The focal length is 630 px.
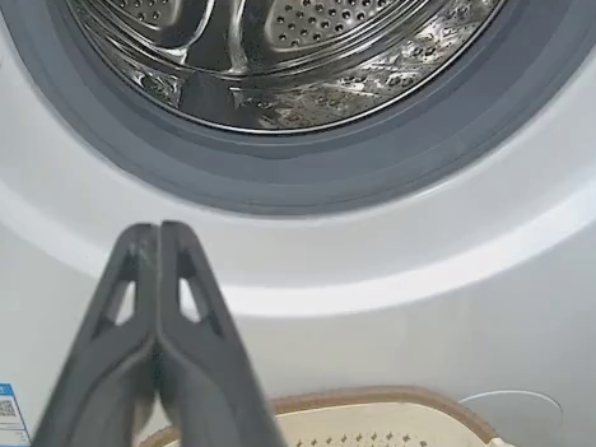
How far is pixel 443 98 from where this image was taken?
440 mm

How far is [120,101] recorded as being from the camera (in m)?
0.403

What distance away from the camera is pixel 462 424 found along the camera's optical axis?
51.9 centimetres

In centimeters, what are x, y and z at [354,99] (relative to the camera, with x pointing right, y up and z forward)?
(4.2, 9.8, 50.8)

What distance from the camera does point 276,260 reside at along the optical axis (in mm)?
459

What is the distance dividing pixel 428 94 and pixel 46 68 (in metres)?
0.260

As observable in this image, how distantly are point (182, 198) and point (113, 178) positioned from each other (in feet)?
0.158

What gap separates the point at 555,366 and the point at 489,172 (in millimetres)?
195

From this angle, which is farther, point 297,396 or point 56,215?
point 297,396

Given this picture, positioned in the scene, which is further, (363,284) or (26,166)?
(363,284)

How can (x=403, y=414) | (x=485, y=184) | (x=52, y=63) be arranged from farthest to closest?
(x=403, y=414), (x=485, y=184), (x=52, y=63)

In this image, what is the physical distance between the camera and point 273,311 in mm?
469

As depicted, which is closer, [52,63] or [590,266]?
[52,63]

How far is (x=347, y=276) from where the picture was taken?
18.62 inches

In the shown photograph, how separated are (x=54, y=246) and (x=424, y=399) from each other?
12.42 inches

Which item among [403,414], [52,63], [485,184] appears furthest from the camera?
[403,414]

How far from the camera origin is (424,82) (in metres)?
0.463

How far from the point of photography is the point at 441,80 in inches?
17.79

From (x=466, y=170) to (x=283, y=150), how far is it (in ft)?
0.419

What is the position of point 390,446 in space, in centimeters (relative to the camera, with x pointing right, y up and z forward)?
(7.4, -19.0, 55.8)

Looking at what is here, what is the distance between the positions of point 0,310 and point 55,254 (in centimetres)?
7.7

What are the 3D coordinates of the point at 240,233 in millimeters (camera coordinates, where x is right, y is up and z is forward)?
(-43, -8, 442)

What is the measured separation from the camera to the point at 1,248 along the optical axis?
40.4 cm
